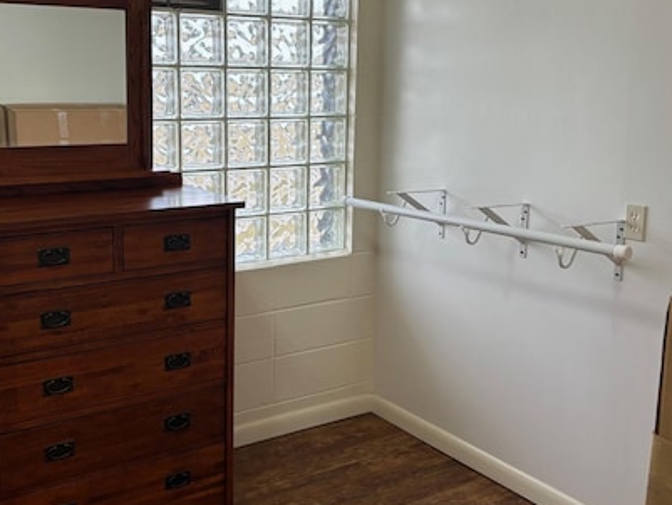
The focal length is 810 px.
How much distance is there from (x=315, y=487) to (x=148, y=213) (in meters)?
1.17

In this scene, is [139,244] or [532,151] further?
[532,151]

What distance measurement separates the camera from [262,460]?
2.94 m

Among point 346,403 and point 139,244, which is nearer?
point 139,244

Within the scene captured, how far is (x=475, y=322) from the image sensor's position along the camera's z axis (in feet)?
9.44

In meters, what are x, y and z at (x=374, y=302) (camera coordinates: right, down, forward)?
(0.15, 0.20, 3.31)

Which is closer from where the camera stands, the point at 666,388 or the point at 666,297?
the point at 666,388

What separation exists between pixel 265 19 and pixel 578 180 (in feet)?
4.03

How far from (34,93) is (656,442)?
6.48 ft

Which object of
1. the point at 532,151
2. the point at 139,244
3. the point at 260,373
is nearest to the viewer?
the point at 139,244

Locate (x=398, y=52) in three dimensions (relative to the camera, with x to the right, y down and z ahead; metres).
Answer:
(0.23, -0.76, 3.05)

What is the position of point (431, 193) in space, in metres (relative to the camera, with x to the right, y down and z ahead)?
(0.35, -0.22, 2.97)

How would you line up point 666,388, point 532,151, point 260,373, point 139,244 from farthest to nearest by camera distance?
point 260,373 > point 532,151 > point 139,244 > point 666,388

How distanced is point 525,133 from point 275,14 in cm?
99

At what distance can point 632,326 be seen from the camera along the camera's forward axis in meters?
2.36

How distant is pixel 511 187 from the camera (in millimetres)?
2668

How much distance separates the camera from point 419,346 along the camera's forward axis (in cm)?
314

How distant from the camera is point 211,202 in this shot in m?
2.29

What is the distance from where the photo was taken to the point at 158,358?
2.29m

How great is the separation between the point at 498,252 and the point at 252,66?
1.08m

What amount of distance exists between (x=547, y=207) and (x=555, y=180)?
91 millimetres

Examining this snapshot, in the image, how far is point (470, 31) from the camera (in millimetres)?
2741

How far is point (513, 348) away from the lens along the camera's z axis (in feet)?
9.00
